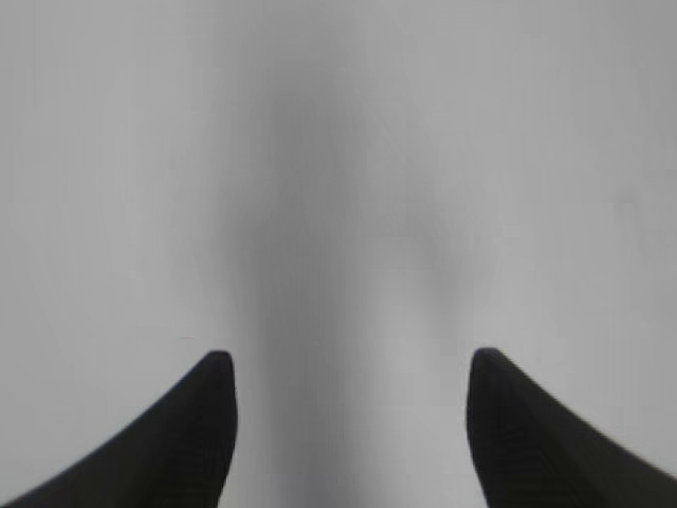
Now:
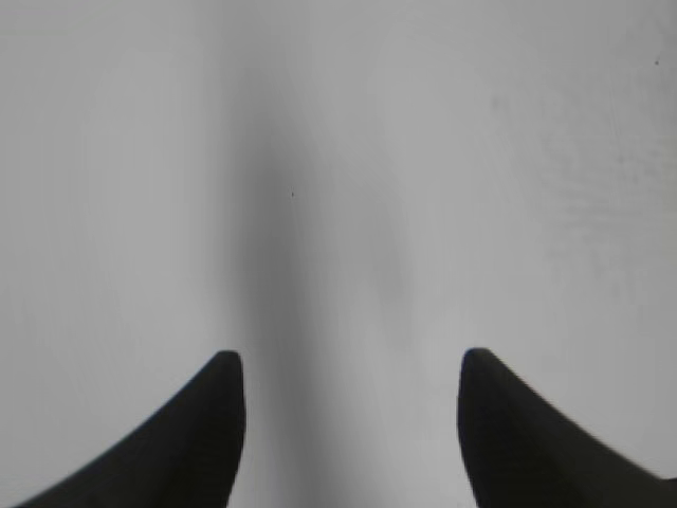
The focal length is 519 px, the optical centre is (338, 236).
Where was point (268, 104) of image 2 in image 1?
[310, 187]
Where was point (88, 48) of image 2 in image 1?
[67, 102]
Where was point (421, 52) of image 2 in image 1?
[547, 110]
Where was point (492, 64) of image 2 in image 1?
[665, 130]
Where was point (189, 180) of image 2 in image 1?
[199, 295]
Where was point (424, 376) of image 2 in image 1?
out of view
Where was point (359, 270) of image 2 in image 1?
[444, 448]
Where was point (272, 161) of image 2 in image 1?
[315, 272]
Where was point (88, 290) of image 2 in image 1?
[61, 444]
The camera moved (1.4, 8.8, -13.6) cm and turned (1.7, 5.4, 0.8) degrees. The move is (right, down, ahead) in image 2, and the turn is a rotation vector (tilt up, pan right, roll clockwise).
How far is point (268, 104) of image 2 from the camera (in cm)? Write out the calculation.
Match in image 1: (310, 187)
Lens distortion: small
Corrected for the turn = (310, 187) rotated by (-1.7, -5.4, -0.8) degrees = (260, 203)
Parallax in y = 203 - 104 = 99 px
Pixels from centre = 203 - 236 = -33 px
Depth = (focal length · move down - pixels from centre · move ahead) / parallax = (519 · 8.8 - (-33) · (-13.6)) / 99 = (4567.2 - 448.8) / 99 = 4118.4 / 99 = 41.6 cm
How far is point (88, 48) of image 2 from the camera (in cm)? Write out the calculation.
Match in image 1: (67, 102)
Lens distortion: small
Corrected for the turn = (67, 102) rotated by (-1.7, -5.4, -0.8) degrees = (2, 116)
Parallax in x = 2 - 88 = -86 px
Pixels from centre = 2 - 338 = -336 px
Depth = (focal length · move right - pixels from centre · move ahead) / parallax = (519 · 1.4 - (-336) · (-13.6)) / (-86) = (726.6 - 4569.6) / (-86) = -3843 / (-86) = 44.7 cm
